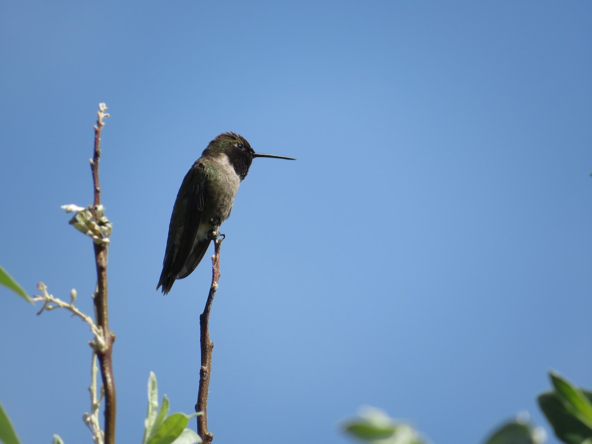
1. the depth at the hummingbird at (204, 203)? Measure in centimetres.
The depth is 35 centimetres.
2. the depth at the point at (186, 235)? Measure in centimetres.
The depth is 35 centimetres.
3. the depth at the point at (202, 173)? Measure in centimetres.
The depth is 36 centimetres.
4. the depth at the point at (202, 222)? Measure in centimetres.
The depth is 36 centimetres.
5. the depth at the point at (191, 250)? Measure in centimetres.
The depth is 35 centimetres.
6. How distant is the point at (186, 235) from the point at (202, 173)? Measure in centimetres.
About 3 centimetres.
